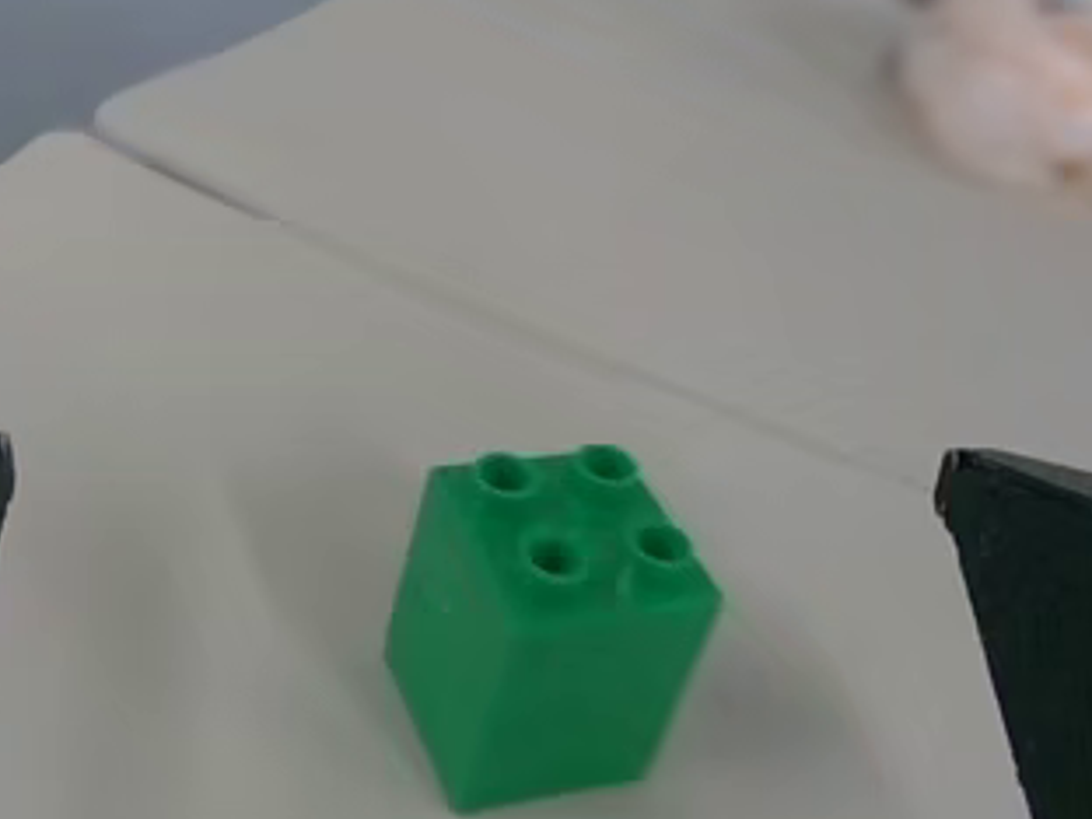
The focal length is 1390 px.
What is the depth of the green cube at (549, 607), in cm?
19.0
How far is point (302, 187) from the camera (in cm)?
32.2
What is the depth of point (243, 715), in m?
0.19
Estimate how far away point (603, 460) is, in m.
0.20
